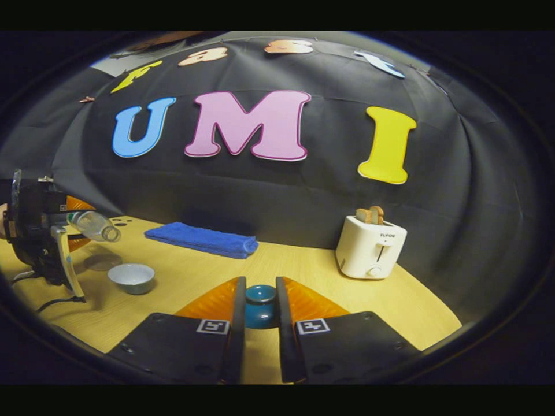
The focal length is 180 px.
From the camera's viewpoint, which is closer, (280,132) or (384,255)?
(384,255)

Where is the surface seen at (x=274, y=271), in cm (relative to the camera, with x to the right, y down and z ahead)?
(-0.3, 15.9, 36.4)

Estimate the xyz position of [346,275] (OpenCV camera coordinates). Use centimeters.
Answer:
(17.1, 17.9, 36.5)

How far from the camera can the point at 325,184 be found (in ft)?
1.588

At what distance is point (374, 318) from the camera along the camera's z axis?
0.058 metres

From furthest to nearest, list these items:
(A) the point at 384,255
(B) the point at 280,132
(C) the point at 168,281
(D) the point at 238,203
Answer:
(D) the point at 238,203
(B) the point at 280,132
(A) the point at 384,255
(C) the point at 168,281

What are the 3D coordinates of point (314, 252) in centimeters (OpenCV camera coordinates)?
(11.4, 14.9, 50.9)

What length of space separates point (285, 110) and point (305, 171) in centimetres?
21.8

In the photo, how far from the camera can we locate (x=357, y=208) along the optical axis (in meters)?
0.495

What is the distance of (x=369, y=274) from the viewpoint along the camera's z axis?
12.99 inches

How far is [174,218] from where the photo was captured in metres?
0.560

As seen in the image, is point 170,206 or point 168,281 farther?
point 170,206

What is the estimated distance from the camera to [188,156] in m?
0.480

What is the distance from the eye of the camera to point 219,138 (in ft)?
1.513

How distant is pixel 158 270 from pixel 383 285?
1.665ft

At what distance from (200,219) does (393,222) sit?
66.3cm

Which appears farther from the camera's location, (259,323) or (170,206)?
(170,206)

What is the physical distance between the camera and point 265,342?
148 mm

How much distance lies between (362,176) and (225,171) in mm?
405

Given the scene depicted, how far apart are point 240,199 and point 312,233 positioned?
0.250 m

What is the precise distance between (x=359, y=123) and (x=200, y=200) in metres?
0.579

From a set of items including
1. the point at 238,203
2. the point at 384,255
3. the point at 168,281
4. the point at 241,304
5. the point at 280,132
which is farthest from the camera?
the point at 238,203

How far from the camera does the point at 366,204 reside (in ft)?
1.605
